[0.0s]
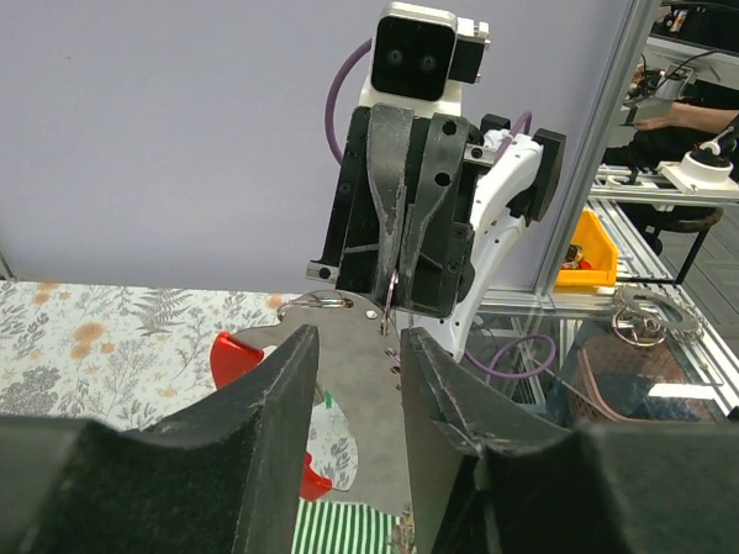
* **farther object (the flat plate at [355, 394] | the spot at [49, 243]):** The spot at [49, 243].
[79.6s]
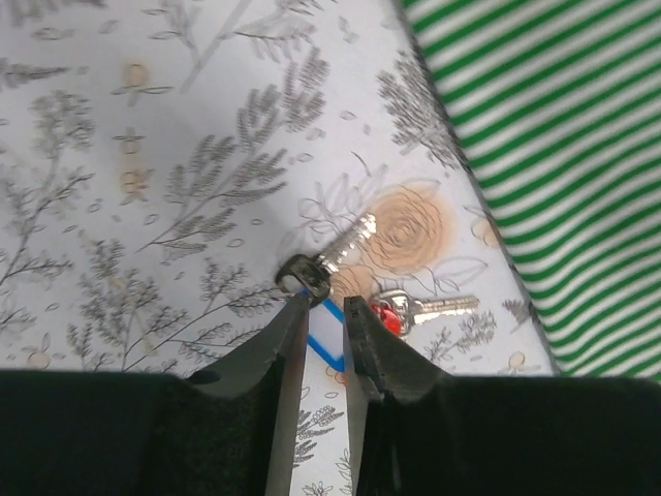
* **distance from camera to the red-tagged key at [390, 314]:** 18.8 centimetres.
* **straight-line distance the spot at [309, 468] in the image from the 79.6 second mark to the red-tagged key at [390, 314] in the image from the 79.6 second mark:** 9.4 centimetres.
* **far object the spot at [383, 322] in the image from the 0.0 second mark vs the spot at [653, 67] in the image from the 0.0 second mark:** The spot at [653, 67] in the image from the 0.0 second mark.
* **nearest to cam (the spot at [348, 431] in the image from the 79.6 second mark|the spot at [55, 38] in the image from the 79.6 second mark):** The spot at [55, 38] in the image from the 79.6 second mark.
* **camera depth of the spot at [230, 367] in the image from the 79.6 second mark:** 8.0 centimetres.
